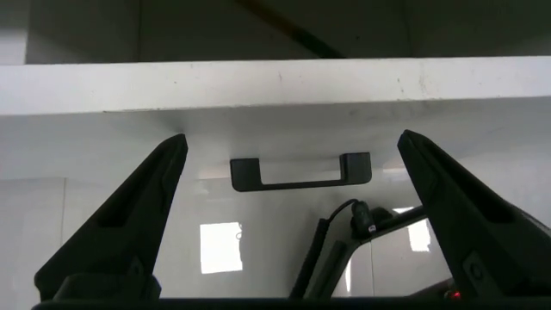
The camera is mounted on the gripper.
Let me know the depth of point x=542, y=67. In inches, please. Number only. 4.4
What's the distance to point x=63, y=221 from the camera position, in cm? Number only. 56.6
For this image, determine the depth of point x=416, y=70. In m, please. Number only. 0.105
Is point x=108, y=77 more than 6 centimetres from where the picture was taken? yes
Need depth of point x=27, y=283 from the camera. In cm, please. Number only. 55.9
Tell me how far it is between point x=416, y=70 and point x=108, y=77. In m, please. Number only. 0.115
